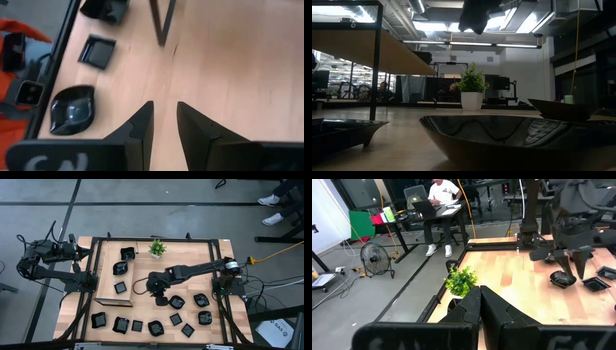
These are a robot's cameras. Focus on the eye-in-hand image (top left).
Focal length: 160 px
<question>For my lab report, what is the width of the rounded plate at column 71, row 109?
a. 3.0 in
b. 5.5 in</question>
<answer>a</answer>
